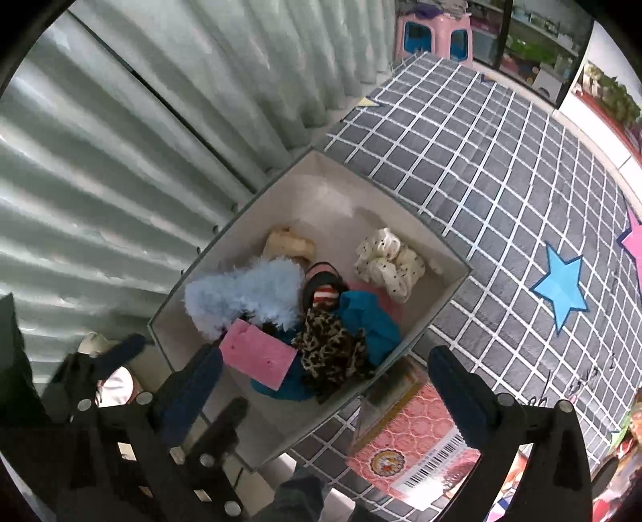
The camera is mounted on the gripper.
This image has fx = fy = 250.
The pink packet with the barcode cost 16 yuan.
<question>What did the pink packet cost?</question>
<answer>The pink packet cost 16 yuan.</answer>
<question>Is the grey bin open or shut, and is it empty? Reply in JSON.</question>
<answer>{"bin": "open", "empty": false}</answer>
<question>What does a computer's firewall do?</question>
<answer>Filters network traffic</answer>
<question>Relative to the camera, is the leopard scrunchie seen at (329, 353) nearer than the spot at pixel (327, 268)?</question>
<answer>yes</answer>
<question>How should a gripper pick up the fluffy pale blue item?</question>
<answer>Pinch a good fold of it gently and lift slowly so it doesn't drag its neighbours along.</answer>
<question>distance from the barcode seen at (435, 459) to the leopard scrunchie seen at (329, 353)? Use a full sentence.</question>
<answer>The 3D distance between the barcode seen at (435, 459) and the leopard scrunchie seen at (329, 353) comes to 12 centimetres.</answer>
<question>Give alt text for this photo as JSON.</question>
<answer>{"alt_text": "Overhead view of a grey bin holding scrunchies and other soft items, on a dark surface with a white grid, beside a silvery curtain"}</answer>
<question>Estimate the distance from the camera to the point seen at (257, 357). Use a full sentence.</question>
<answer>The point seen at (257, 357) is at a depth of 22 centimetres.</answer>
